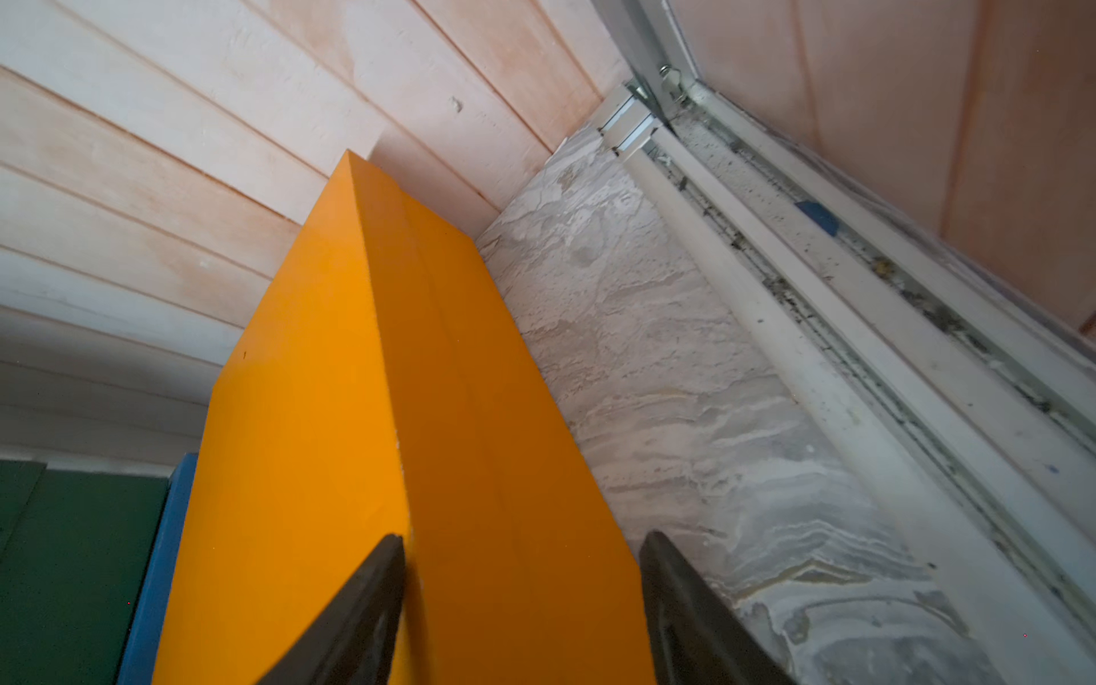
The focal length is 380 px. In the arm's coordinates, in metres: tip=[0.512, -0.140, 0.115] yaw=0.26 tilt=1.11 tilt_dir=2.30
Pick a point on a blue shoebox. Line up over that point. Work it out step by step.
Blue shoebox: pixel (157, 569)
Spot straight below the gripper: (691, 553)
Gap right in the picture ≈ -0.380 m
Gap up in the picture ≈ -0.018 m
Picture right, in the arm's axes = (cos(yaw), sin(yaw)) = (cos(0.26), sin(0.26)) = (0.966, 0.257)
Picture up, in the arm's axes = (-sin(yaw), cos(yaw)) = (-0.257, 0.966)
Move = gap right · picture right + gap up · picture up = -0.380 · (0.966, 0.257) + (-0.018) · (-0.257, 0.966) = (-0.362, -0.115) m
New position = tip + move = (0.512, -0.140) + (-0.362, -0.115) = (0.150, -0.255) m
Distance to move = √((-0.362)² + (-0.115)²) = 0.380 m
Lined up already (within 0.02 m)? 0.380 ≥ 0.02, so no
